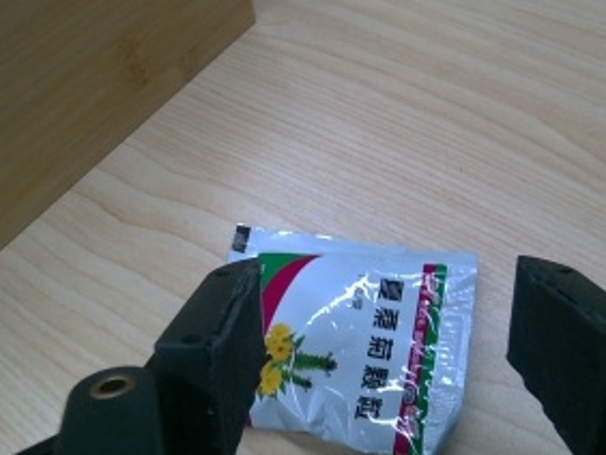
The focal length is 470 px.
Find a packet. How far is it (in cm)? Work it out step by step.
Pixel: (368, 305)
Edges: (331, 440), (356, 244)
Size in pixels = sqrt((356 - 331)^2 + (440 - 244)^2) = 198 px
Real size: about 6.3 cm
Depth = focal length * real size / size in pixels = 470 * 6.3 / 198 = 15.0 cm
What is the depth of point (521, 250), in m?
0.163
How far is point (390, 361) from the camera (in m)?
0.135
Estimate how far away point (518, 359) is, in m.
0.094
